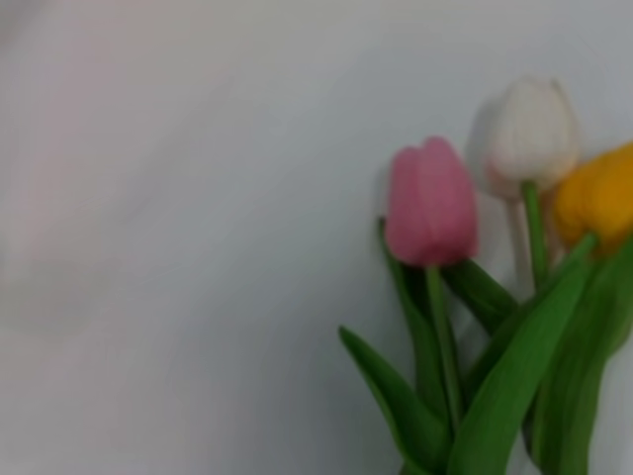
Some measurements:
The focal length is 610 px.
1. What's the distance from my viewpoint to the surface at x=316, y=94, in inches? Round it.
12 in.
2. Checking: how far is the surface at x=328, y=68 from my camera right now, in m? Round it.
0.31 m.
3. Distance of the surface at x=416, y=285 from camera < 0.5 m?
Yes.
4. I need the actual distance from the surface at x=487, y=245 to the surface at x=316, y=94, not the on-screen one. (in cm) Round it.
11 cm.
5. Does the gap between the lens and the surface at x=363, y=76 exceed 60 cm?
No.
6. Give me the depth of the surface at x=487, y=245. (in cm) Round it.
28 cm.
